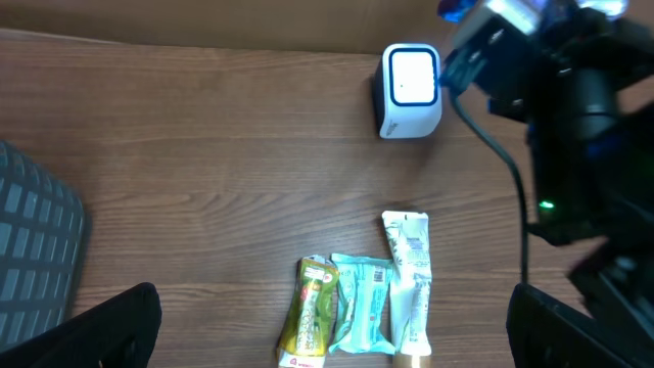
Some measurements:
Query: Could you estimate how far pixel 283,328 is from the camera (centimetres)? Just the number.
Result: 43.2
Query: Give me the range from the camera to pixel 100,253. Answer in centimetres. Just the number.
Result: 43.4
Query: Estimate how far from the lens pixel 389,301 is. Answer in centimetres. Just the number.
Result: 44.6
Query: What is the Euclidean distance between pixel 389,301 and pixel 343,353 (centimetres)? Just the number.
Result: 9.1
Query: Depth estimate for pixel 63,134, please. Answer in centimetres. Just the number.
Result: 47.7
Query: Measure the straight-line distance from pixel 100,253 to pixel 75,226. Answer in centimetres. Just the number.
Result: 5.6
